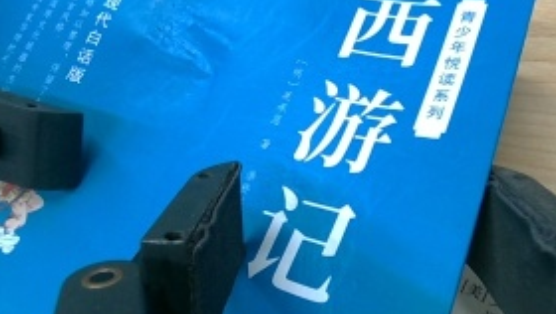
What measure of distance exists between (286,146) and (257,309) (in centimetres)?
5.0

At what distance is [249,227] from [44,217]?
0.07 meters

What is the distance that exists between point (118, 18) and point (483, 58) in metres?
0.12

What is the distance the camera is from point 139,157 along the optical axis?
0.14 metres

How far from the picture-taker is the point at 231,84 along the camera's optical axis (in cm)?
14.4

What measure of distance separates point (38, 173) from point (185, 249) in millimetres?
81

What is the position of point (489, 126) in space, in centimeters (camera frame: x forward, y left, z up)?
(9.1, -4.6, 0.7)

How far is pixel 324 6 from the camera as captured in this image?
143 millimetres

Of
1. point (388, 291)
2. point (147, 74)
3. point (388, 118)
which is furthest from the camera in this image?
point (147, 74)

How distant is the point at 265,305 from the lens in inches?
3.69

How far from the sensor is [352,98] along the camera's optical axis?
126 mm

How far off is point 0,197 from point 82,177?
0.03 m

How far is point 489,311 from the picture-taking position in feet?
0.33

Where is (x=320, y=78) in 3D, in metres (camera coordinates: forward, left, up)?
(0.133, -0.014, 0.024)

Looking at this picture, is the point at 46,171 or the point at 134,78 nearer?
the point at 46,171

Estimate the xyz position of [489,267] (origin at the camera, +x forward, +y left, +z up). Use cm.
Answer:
(8.5, -4.4, -2.3)

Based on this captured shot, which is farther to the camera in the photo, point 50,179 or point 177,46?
point 177,46

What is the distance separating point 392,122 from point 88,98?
4.01 inches

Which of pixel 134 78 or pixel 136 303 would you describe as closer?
pixel 136 303

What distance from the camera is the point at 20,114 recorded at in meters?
0.12

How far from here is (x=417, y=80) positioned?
0.392 feet

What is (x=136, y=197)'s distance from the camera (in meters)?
0.14

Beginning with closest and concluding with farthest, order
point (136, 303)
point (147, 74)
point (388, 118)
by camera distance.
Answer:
point (136, 303) < point (388, 118) < point (147, 74)
